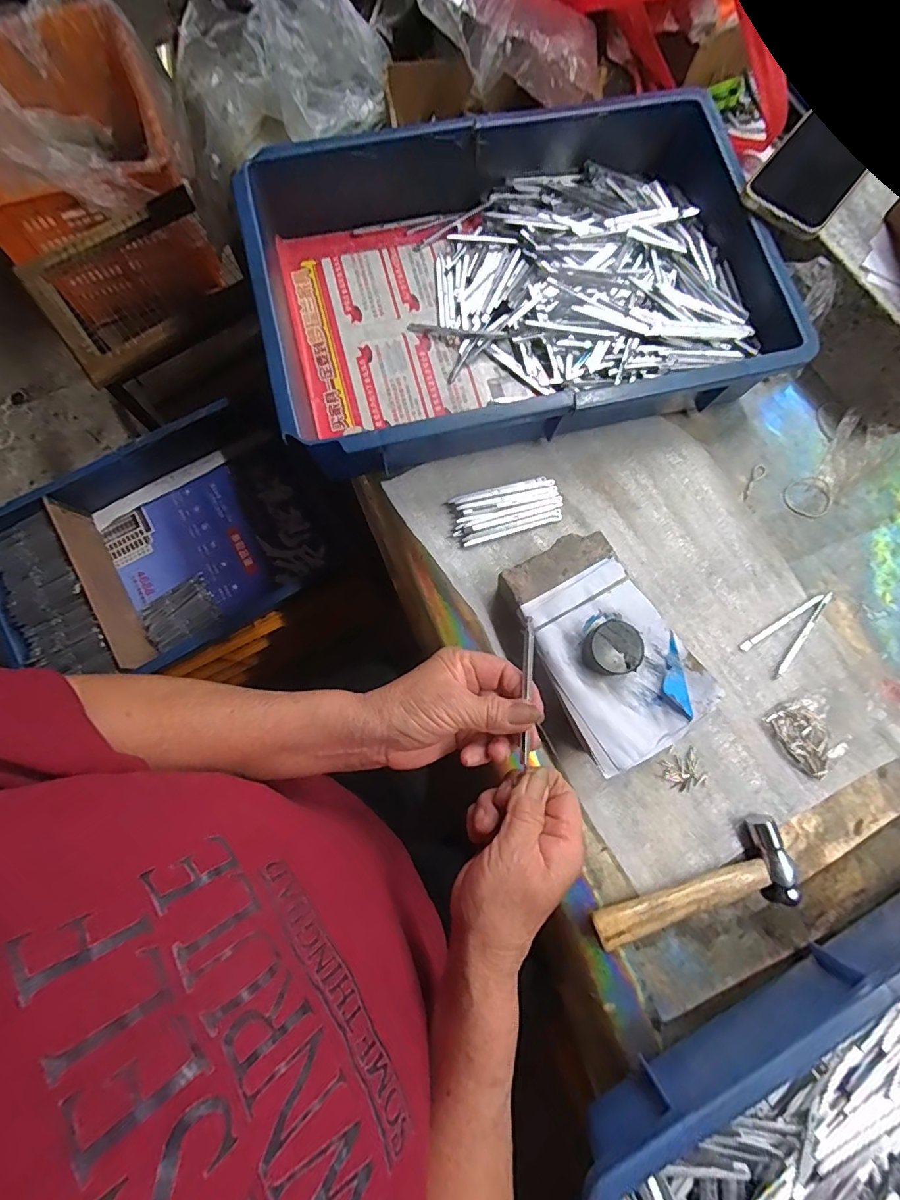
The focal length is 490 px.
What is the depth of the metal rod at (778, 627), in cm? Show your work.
Endpoints: (740, 650), (822, 594)
Actual size: about 8.6 cm
Size in pixels = sqrt((822 - 740)^2 + (650 - 594)^2) = 99 px
Distance from the camera = focal length * actual size / size in pixels = 490 * 8.6 / 99 = 42.6 cm
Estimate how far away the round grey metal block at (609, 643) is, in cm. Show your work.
Endpoints: (581, 647), (644, 647)
Actual size: about 4.6 cm
Size in pixels = 644 - 581 = 63 px
Distance from the camera = focal length * actual size / size in pixels = 490 * 4.6 / 63 = 35.8 cm
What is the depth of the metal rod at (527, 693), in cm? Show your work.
Endpoints: (530, 620), (524, 767)
Actual size: about 9.2 cm
Size in pixels = sqrt((530 - 524)^2 + (767 - 620)^2) = 147 px
Distance from the camera = focal length * actual size / size in pixels = 490 * 9.2 / 147 = 30.7 cm
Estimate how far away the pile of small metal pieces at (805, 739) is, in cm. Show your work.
Endpoints: (780, 703), (827, 774)
Actual size: about 6.9 cm
Size in pixels = sqrt((827 - 780)^2 + (774 - 703)^2) = 85 px
Distance from the camera = focal length * actual size / size in pixels = 490 * 6.9 / 85 = 39.8 cm
